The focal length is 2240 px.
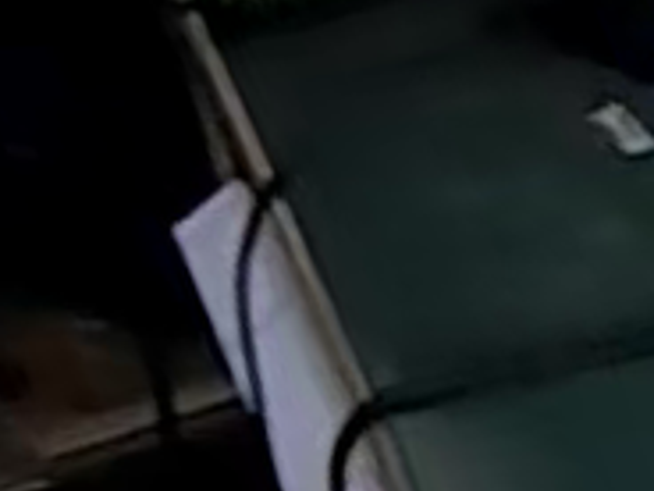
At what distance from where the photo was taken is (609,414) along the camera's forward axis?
50.6 centimetres

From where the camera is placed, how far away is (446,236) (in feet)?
1.789

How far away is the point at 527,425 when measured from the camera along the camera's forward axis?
0.507m

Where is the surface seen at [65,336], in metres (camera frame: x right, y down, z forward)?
(-0.100, 0.035, 0.877)

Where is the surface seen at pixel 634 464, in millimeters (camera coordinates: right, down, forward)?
(68, 49, 493)

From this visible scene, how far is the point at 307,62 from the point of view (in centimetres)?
60.8

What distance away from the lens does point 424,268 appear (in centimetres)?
54.3

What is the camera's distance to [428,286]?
0.539 meters

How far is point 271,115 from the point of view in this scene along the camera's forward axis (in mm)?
605

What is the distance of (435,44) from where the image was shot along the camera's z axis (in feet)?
1.978

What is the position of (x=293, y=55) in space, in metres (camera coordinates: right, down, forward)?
(-0.009, -0.051, 0.610)

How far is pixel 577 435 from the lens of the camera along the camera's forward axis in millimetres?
503
